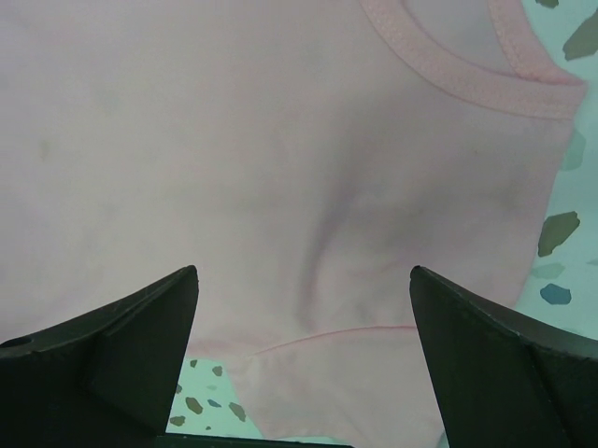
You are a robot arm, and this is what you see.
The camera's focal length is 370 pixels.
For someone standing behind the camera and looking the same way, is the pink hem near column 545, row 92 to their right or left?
right
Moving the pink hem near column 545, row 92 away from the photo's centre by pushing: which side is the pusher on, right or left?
left
